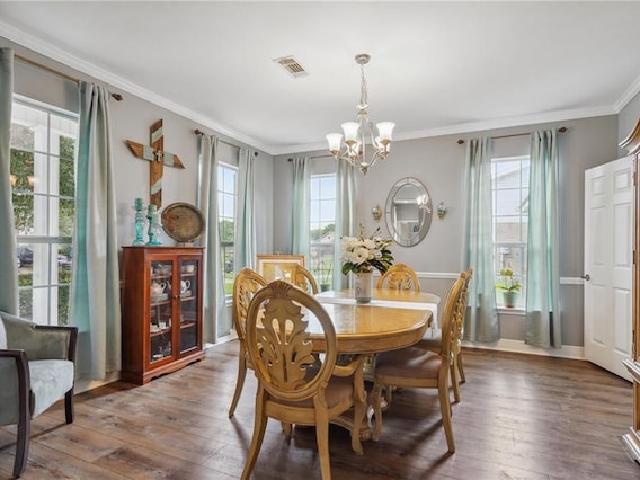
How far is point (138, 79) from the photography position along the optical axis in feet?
11.1

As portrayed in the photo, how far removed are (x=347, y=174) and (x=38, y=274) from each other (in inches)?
139

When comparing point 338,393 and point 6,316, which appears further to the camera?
point 6,316

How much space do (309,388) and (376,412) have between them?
82 centimetres

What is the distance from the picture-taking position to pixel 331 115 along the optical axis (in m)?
4.22

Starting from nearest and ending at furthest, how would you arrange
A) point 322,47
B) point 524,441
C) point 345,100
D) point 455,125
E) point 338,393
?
point 338,393
point 524,441
point 322,47
point 345,100
point 455,125

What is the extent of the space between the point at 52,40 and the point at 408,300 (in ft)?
10.9

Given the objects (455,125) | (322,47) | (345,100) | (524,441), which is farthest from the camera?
(455,125)

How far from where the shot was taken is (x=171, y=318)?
11.8ft

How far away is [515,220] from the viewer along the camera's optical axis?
429 centimetres

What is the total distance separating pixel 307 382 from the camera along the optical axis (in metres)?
1.83

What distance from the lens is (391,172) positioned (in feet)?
16.2

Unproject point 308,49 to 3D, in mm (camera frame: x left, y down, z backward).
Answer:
(85, -1436, -2775)

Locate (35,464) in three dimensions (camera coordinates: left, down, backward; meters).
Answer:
(1.55, 1.23, -2.07)

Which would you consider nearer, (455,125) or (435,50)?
(435,50)

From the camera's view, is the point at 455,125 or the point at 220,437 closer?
the point at 220,437

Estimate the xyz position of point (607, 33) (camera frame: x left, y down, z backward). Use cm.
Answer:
(-201, -144, -249)

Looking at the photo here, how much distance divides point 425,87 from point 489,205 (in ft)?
5.59

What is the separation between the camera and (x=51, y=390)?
226cm

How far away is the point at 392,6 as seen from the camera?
7.42ft

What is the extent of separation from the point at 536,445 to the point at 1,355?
305 cm

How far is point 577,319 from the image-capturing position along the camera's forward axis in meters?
3.95

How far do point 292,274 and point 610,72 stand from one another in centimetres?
397
